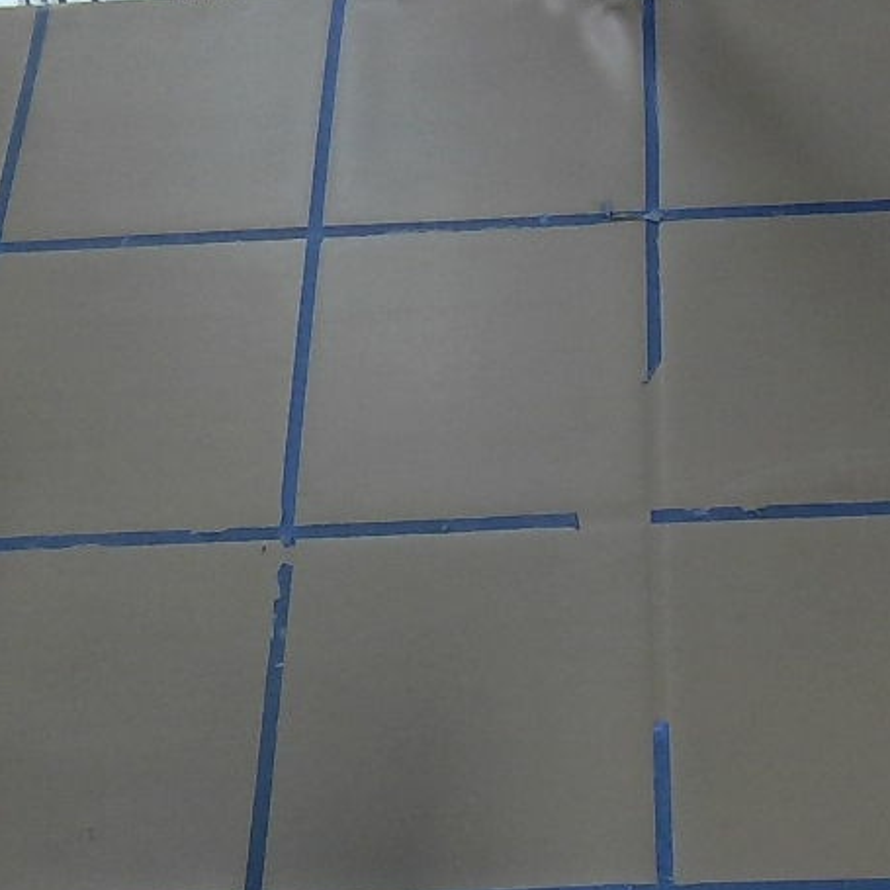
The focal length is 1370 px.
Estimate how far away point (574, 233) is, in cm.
98.3
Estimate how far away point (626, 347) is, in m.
0.939
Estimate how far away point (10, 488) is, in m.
0.918
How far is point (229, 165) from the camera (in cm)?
102.9
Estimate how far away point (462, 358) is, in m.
0.943
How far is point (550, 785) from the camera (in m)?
0.814
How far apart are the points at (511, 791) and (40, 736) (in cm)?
29.6
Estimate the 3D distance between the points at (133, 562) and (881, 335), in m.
0.522
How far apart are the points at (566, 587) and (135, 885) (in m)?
0.310
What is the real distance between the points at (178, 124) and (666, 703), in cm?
59.4
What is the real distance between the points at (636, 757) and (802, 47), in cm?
56.3
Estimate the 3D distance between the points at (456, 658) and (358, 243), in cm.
33.1
